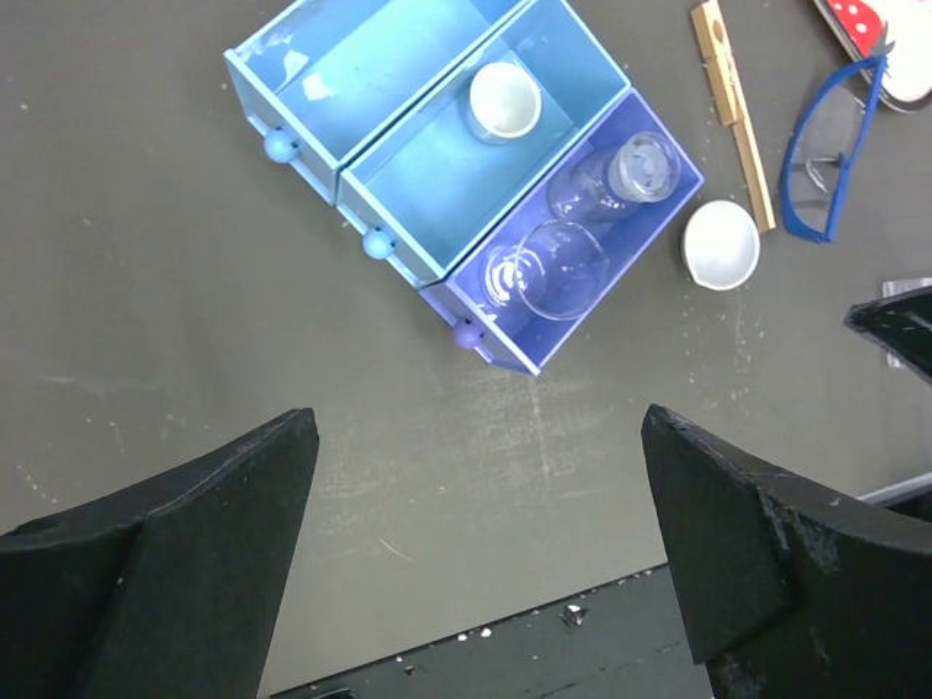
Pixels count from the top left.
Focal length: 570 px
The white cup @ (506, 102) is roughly 4.5 centimeters across.
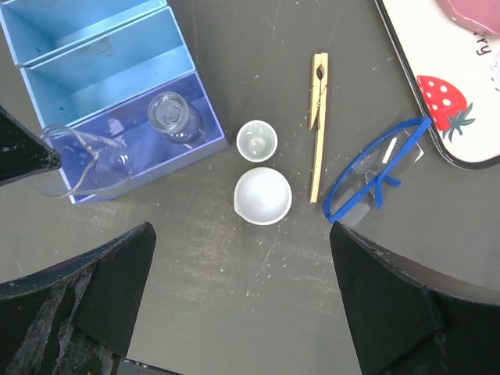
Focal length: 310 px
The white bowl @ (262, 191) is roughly 6.5 centimeters across.
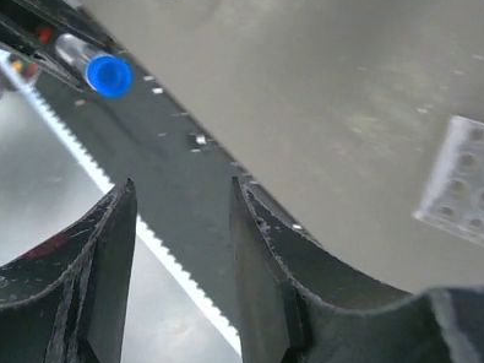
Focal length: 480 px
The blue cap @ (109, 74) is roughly 1.6 centimeters across.
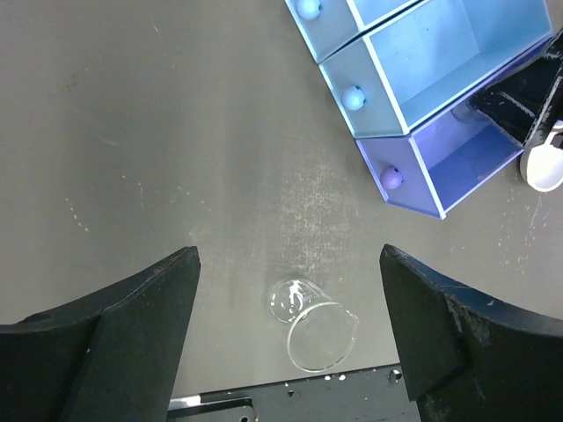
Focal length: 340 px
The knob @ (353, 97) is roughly 1.9 centimeters across.
